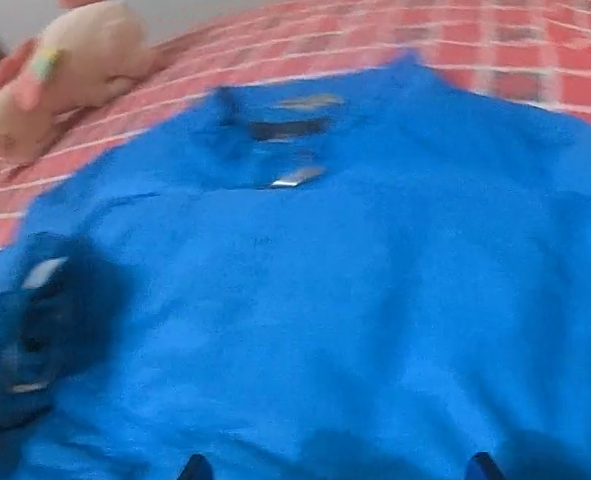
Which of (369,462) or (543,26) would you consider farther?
(543,26)

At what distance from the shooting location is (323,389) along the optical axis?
156 mm

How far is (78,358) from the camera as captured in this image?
0.218 metres

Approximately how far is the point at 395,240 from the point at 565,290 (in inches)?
2.94

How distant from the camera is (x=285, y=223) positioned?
21.9cm

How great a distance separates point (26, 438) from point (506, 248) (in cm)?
25.8

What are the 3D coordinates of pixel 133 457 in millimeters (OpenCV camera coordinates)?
(-73, 90, 170)

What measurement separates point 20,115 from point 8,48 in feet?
4.477

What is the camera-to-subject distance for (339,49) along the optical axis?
1.290ft

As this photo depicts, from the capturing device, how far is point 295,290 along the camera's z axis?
189mm

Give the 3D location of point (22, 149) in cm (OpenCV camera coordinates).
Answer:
(-38.1, -14.8, 54.2)

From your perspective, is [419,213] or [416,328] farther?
[419,213]

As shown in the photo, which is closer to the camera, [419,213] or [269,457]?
[269,457]

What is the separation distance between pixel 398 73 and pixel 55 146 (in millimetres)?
486

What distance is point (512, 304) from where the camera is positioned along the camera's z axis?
14.9cm

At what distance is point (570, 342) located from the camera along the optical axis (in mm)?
132

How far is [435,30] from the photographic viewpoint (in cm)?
36.6

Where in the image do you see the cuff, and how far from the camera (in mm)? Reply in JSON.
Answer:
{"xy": [26, 341], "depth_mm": 211}
